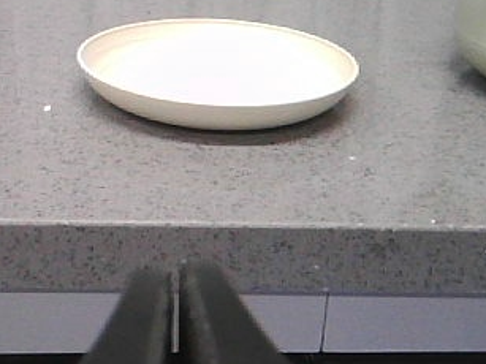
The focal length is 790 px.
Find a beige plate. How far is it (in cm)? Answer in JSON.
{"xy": [219, 70], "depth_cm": 59.3}
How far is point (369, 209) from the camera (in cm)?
41.2
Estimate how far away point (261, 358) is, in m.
0.09
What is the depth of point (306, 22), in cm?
76.4
